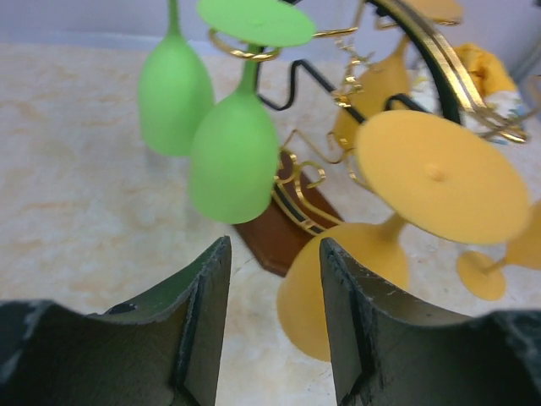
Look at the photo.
Does the camera see the point at (308, 59) at a greater distance than the point at (179, 39)?
A. Yes
B. No
A.
Does the camera see the point at (236, 392) at a greater distance than the point at (506, 282)?
A. No
B. Yes
A.
Does the camera see the point at (185, 17) at a greater distance than the point at (527, 270)?
A. No
B. Yes
B.
What's the distance to the point at (315, 279) from the camera position?
A. 203 millimetres
B. 95 millimetres
A.
Measure how far the point at (308, 59) and the point at (527, 270) are from each other.
A. 545 millimetres
B. 300 millimetres
C. 991 millimetres
D. 165 millimetres
A.
